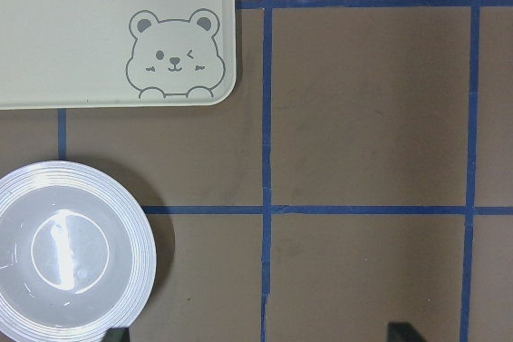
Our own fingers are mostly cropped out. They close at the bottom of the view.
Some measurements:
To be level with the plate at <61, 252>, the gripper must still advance 34.1 cm.
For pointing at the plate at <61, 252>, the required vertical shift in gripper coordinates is down.
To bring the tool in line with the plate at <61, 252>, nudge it left.
